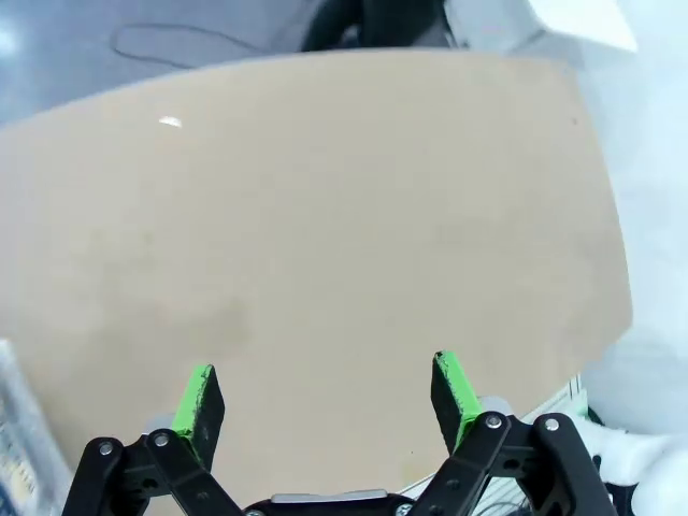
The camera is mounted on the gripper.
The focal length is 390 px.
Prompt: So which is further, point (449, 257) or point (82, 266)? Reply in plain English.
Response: Given point (449, 257) and point (82, 266), the farther one from the lens is point (449, 257).

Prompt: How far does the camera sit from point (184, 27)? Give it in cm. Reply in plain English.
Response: Point (184, 27) appears at a camera distance of 122.1 cm.

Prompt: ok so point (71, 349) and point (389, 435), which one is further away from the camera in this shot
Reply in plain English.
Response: Seen from the camera, of point (71, 349) and point (389, 435) the further one is point (389, 435).

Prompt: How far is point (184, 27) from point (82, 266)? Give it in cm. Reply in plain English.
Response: Measured point to point, point (184, 27) and point (82, 266) are 136.7 cm apart.

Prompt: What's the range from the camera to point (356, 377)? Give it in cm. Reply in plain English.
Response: The camera is separated from point (356, 377) by 45.6 cm.

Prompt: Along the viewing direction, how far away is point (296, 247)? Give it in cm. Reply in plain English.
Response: In this image, the depth of point (296, 247) is roughly 43.9 cm.

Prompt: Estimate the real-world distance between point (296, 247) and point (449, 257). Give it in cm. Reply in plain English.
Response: distance from point (296, 247) to point (449, 257) is roughly 20.6 cm

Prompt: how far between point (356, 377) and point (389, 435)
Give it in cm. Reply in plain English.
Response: As the crow flies, point (356, 377) to point (389, 435) is 9.4 cm.

